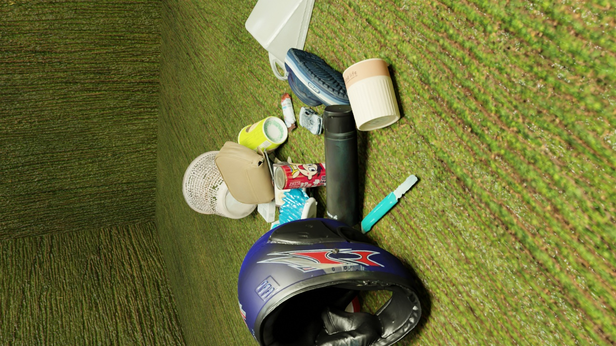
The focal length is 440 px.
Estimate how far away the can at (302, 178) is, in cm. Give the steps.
Edge pixels: (273, 176), (325, 176)
Physical span across the line of sight: about 11.7 cm
Span in the image = 325 - 273 = 52 px
Depth = focal length * physical span / span in the image = 440 * 11.7 / 52 = 99.0 cm
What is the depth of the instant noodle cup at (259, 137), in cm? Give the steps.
Edge pixels: (238, 143), (285, 124)
Physical span across the line of sight: about 14.1 cm
Span in the image = sqrt((285 - 238)^2 + (143 - 124)^2) = 51 px
Depth = focal length * physical span / span in the image = 440 * 14.1 / 51 = 121.6 cm
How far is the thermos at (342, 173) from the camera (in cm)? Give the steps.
Edge pixels: (339, 104), (344, 222)
Physical span across the line of sight: about 23.9 cm
Span in the image = sqrt((344 - 339)^2 + (222 - 104)^2) = 118 px
Depth = focal length * physical span / span in the image = 440 * 23.9 / 118 = 89.1 cm
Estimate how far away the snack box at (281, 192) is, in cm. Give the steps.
Edge pixels: (276, 158), (277, 206)
Physical span across the line of sight: about 12.1 cm
Span in the image = sqrt((277 - 276)^2 + (206 - 158)^2) = 48 px
Depth = focal length * physical span / span in the image = 440 * 12.1 / 48 = 110.9 cm
